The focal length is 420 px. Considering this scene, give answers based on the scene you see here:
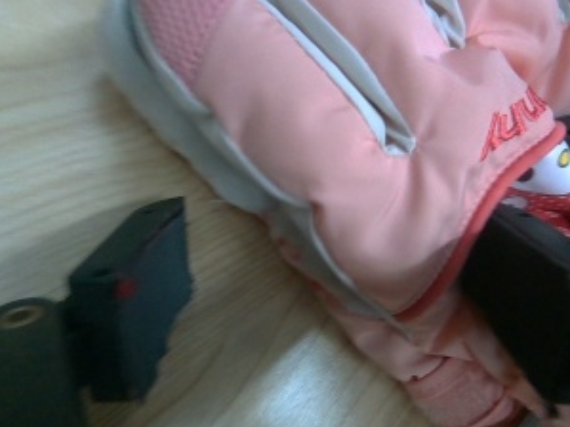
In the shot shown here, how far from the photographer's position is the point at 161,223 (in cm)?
7.8

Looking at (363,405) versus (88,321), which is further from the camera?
(363,405)

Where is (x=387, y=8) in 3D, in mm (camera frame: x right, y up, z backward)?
(21, 42, -85)

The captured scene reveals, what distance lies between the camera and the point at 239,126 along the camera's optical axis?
87 millimetres

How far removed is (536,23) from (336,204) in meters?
0.072

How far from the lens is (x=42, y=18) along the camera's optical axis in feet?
0.352

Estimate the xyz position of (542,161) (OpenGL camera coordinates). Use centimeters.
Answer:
(5.5, 1.1, -8.7)

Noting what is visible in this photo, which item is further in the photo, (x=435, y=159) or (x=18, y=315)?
(x=435, y=159)

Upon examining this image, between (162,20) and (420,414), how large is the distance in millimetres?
125

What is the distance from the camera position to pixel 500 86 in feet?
0.283

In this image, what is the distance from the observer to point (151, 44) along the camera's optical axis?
0.281 feet

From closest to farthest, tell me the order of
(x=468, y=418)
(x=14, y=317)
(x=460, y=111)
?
(x=14, y=317) < (x=460, y=111) < (x=468, y=418)

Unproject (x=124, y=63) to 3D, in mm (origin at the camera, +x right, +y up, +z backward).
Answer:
(-37, 34, -95)

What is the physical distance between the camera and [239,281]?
0.110 meters

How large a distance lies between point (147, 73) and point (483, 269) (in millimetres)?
84

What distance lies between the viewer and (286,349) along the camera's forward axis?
0.364 feet

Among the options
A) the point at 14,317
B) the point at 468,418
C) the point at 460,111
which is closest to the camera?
the point at 14,317

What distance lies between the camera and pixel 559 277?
2.56 inches

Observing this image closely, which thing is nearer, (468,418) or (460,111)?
(460,111)

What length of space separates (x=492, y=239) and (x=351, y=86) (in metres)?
0.042

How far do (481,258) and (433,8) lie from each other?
0.057m

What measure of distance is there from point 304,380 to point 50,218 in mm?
75

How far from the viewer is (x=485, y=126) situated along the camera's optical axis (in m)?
0.087
